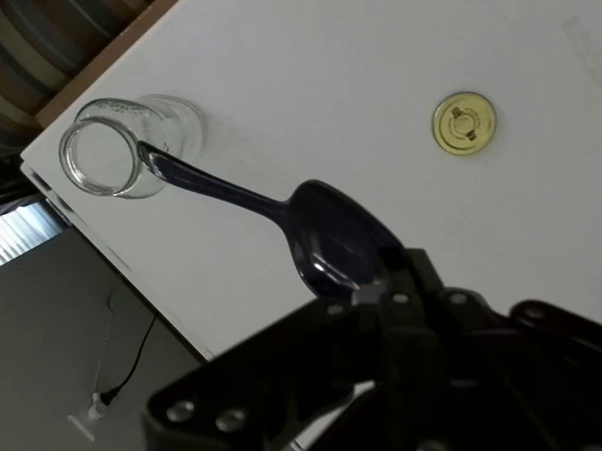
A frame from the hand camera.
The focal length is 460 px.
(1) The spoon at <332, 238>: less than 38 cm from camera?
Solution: yes
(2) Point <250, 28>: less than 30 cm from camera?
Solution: no
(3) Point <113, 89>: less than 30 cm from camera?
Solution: no
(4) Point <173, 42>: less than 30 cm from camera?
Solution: no
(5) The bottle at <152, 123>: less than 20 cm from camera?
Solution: no
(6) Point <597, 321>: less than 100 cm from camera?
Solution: yes
